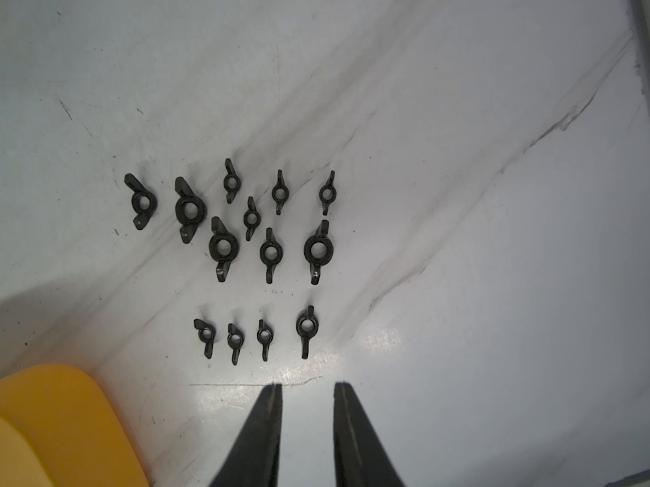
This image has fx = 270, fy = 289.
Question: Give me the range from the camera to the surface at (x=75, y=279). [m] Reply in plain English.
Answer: The estimated depth of the surface at (x=75, y=279) from the camera is 0.187 meters.

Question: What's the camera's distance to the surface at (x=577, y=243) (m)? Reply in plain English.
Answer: The estimated depth of the surface at (x=577, y=243) from the camera is 0.200 meters.

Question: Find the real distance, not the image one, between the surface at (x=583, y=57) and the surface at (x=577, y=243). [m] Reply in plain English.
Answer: The segment joining the surface at (x=583, y=57) and the surface at (x=577, y=243) has a length of 0.116 meters.

